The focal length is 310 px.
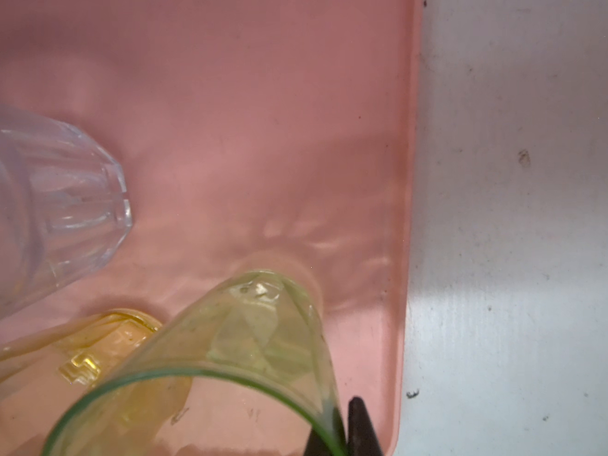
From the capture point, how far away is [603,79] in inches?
4.80

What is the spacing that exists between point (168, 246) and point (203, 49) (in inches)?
3.38

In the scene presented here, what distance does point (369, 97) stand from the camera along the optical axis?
13.5cm

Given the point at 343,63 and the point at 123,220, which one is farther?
the point at 123,220

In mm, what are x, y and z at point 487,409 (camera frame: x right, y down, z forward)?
(97, 90, 151)

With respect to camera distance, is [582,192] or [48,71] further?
[48,71]

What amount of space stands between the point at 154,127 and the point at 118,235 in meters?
0.051

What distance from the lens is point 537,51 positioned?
124 millimetres

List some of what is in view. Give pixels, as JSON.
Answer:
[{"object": "green glass", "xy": [256, 337]}]

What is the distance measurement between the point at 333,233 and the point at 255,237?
3.7 centimetres

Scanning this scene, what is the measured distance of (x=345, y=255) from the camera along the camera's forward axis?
147mm

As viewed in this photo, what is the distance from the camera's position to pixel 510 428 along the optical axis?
151 millimetres

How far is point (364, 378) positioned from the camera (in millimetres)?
155

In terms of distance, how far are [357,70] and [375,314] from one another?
105 mm

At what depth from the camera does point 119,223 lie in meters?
0.158

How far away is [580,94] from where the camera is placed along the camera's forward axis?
0.124 metres

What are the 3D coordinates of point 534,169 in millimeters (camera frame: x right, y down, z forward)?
(105, -25, 131)

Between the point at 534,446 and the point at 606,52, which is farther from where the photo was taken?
the point at 534,446
